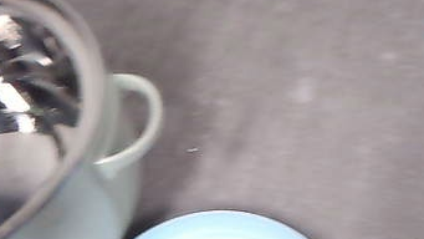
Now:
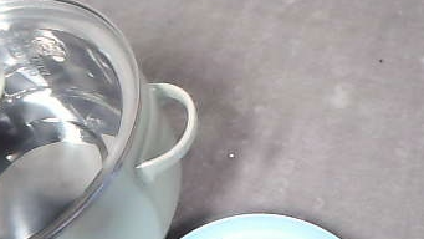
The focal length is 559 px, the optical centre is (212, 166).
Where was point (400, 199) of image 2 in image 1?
[362, 196]
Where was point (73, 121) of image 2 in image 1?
[27, 111]
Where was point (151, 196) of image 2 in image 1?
[110, 193]
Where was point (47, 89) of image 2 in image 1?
[0, 75]
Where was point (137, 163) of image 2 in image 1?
[97, 159]
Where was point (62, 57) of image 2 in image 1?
[18, 43]
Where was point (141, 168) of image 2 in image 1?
[101, 164]
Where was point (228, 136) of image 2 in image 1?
[189, 129]
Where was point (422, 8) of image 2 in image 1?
[385, 3]
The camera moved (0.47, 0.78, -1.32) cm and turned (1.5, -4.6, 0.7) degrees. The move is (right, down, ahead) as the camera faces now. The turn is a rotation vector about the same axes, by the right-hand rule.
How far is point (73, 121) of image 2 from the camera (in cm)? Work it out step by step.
Match in image 1: (27, 111)
Lens distortion: small
Without the rotation = (27, 111) rotated by (-1.5, 4.6, -0.7) degrees = (75, 129)
Parallax in y = 129 - 121 = 8 px, too small to triangulate
Depth by eye ≈ 51.5 cm
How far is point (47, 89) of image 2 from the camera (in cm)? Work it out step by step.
Match in image 1: (0, 75)
Lens distortion: small
Without the rotation = (0, 75) rotated by (-1.5, 4.6, -0.7) degrees = (50, 94)
Parallax in y = 94 - 89 = 5 px, too small to triangulate
Depth by eye ≈ 49.4 cm
